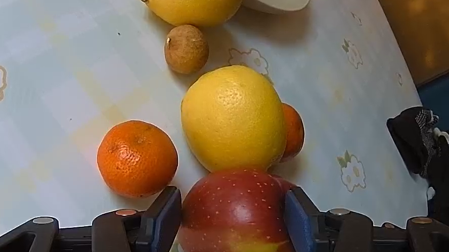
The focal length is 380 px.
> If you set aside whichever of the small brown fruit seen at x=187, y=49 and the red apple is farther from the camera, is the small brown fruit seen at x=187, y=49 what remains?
no
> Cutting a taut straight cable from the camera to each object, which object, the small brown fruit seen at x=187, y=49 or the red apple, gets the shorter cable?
the red apple
